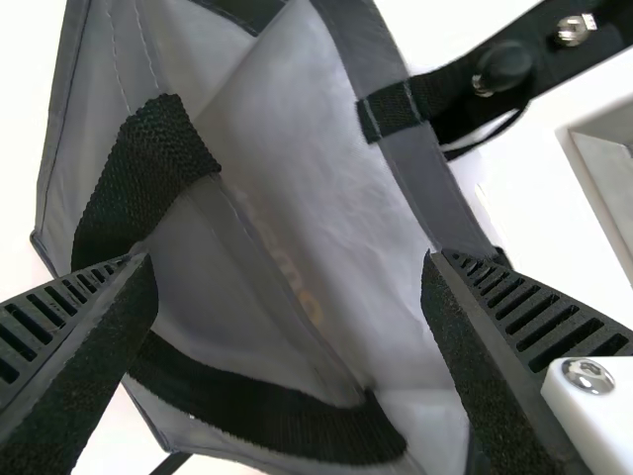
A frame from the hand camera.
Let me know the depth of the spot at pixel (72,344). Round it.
7 centimetres.
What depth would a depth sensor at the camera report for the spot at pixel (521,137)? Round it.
The depth is 35 centimetres.
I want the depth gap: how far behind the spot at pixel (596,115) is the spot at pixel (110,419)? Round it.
Roughly 10 centimetres.
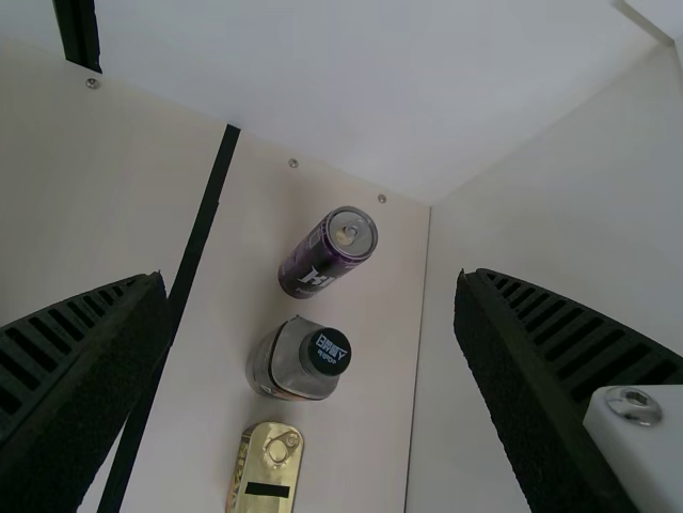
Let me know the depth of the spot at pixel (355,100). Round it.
49 centimetres.
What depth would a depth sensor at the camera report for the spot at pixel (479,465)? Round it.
The depth is 41 centimetres.
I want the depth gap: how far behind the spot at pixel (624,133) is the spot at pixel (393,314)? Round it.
Roughly 20 centimetres.
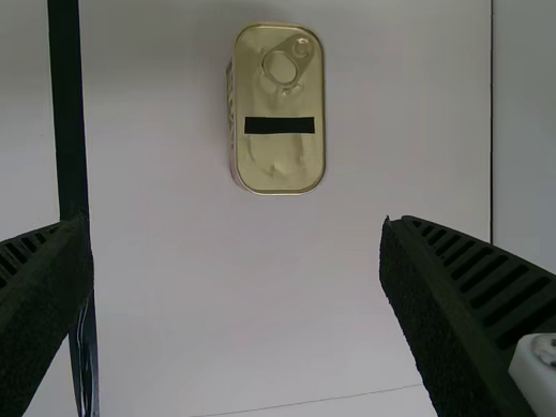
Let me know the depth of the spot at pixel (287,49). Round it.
25 centimetres.
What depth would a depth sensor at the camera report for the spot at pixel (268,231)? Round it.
The depth is 30 centimetres.
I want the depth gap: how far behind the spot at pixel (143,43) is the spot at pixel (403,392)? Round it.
Roughly 6 centimetres.
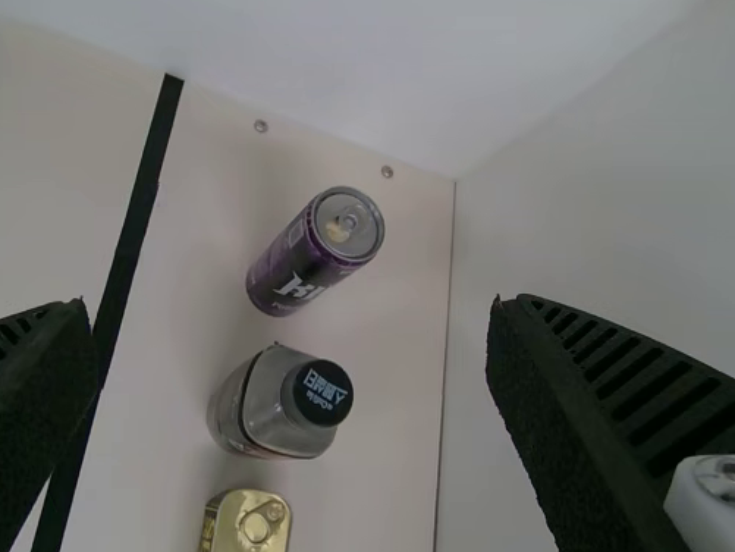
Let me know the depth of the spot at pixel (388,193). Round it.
60 centimetres.
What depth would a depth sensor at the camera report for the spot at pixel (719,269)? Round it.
The depth is 34 centimetres.
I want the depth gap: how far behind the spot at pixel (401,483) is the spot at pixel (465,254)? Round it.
Roughly 8 centimetres.
